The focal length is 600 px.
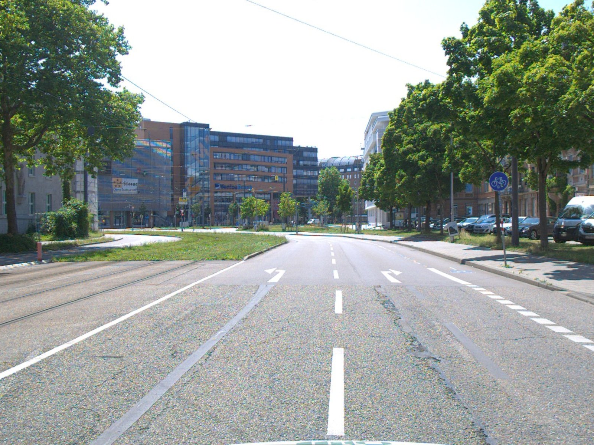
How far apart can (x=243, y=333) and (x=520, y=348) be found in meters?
3.52

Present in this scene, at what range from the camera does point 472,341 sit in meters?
7.44

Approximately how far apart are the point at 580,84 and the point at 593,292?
6497mm

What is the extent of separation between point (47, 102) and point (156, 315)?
23873 millimetres

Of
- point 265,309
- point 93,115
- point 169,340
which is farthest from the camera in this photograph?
point 93,115

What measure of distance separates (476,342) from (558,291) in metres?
6.86

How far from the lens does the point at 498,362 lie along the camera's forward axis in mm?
6401

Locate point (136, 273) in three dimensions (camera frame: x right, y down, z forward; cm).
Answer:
(-468, 142, 1759)

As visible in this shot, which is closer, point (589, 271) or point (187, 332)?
point (187, 332)

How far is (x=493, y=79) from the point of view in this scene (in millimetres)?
17831

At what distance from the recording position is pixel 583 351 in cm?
700

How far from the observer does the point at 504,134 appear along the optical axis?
976 inches

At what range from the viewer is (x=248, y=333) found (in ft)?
26.6

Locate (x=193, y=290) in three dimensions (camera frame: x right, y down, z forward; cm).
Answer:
(-222, 140, 1291)

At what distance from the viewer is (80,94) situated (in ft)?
114

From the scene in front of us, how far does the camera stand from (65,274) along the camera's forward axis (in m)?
17.7

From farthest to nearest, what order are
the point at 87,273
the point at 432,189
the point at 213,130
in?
1. the point at 432,189
2. the point at 213,130
3. the point at 87,273

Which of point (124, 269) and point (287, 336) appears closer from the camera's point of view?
point (287, 336)

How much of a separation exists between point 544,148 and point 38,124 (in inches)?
1143

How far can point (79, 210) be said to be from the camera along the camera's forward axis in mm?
52119

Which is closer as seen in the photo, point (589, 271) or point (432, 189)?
point (589, 271)

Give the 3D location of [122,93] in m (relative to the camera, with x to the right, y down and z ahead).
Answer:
(-11.31, -7.96, 39.08)

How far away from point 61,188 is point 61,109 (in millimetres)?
28599
